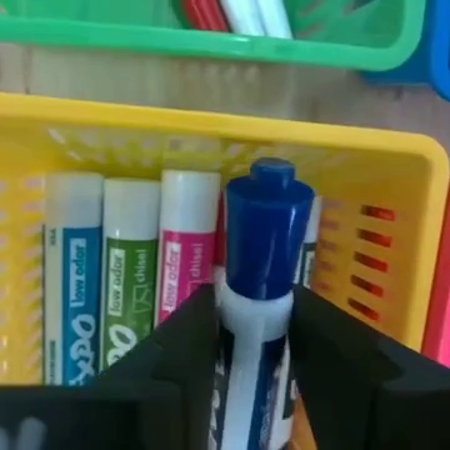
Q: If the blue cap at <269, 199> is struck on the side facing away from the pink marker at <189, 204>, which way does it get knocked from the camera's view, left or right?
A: left
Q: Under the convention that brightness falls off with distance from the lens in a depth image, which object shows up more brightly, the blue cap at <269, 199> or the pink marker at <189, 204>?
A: the blue cap
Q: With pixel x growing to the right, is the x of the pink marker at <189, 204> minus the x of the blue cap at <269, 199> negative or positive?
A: negative
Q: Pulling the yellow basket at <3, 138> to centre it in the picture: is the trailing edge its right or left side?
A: left
